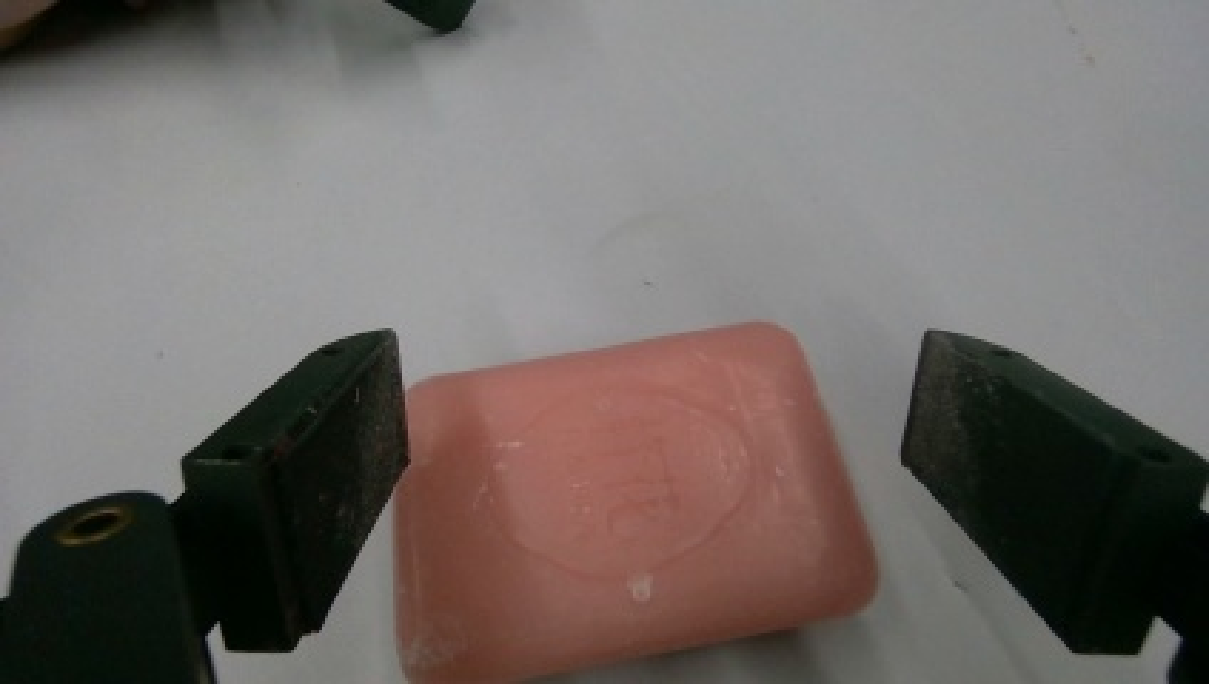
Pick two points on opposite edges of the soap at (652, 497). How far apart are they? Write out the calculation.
Actual size ≈ 7.7 cm
Edges: (398, 542), (842, 465)
Apparent size = √((842 - 398)² + (542 - 465)²) = 451 px
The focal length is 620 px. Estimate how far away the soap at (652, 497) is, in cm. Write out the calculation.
Depth = focal length · actual size / apparent size = 620 · 7.7 / 451 = 10.6 cm
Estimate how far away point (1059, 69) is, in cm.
18.7
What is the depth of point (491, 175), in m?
0.176
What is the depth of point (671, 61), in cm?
19.6
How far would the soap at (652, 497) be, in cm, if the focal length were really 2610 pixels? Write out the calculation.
Depth = focal length · actual size / apparent size = 2610 · 7.7 / 451 = 44.6 cm
